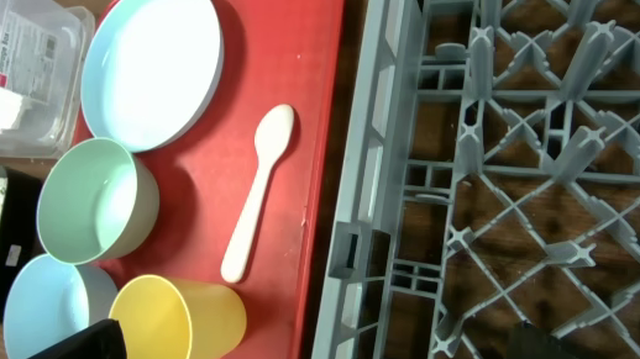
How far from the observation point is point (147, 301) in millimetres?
285

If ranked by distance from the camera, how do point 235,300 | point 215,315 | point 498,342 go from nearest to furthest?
point 498,342, point 215,315, point 235,300

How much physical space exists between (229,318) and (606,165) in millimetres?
276

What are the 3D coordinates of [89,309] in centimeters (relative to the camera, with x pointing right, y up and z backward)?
(-20.1, -11.3, -34.1)

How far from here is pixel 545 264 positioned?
247 millimetres

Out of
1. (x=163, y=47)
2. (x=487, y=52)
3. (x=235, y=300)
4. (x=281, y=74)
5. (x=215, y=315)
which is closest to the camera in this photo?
(x=487, y=52)

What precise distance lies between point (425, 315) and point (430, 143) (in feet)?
0.398

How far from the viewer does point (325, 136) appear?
0.317 m

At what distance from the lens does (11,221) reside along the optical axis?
16.79 inches

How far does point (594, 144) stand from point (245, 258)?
25.2 cm

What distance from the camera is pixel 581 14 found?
10.14 inches

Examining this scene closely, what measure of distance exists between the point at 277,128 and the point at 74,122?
27.0 centimetres

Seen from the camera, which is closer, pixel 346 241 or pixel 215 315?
pixel 346 241

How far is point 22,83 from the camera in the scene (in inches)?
16.26

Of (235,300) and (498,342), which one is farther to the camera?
(235,300)

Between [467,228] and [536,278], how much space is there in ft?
0.171

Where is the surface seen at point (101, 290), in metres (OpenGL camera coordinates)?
(-0.201, -0.103, -0.362)

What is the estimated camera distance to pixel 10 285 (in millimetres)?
430

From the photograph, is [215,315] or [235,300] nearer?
[215,315]

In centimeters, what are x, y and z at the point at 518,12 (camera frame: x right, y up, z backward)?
(13.9, 11.7, -28.5)

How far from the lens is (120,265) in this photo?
39.0 cm

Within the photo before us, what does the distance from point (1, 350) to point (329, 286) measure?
0.454 meters

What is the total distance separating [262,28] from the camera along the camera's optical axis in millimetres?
379
